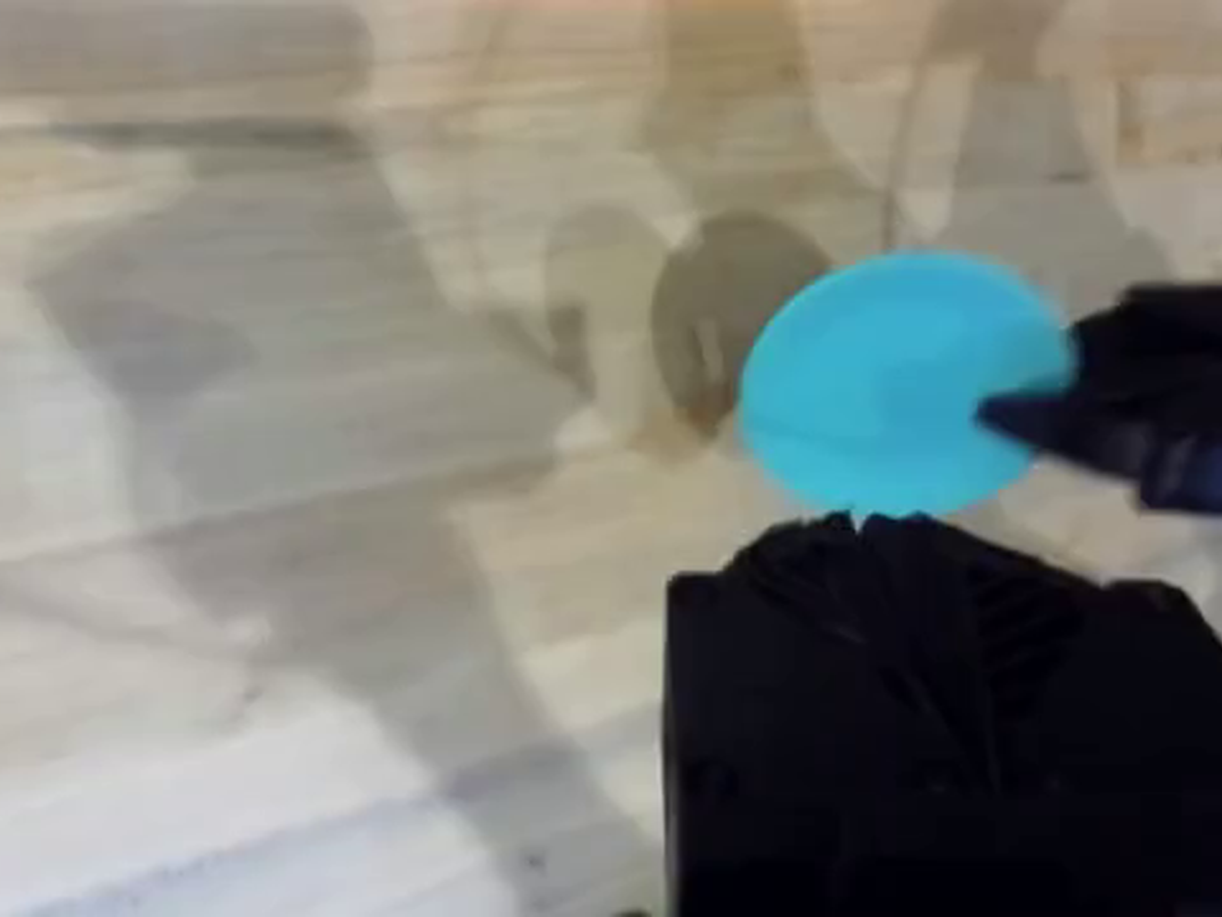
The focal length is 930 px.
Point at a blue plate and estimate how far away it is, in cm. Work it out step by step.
Location: (920, 332)
Edges: (742, 384), (1067, 384)
Apparent size = 1067 − 742 = 325 px
Physical size ≈ 11.1 cm
Depth = focal length × physical size ÷ apparent size = 930 × 11.1 ÷ 325 = 31.8 cm
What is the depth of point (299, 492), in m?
0.352
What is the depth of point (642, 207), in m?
0.382
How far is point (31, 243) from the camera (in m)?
0.296
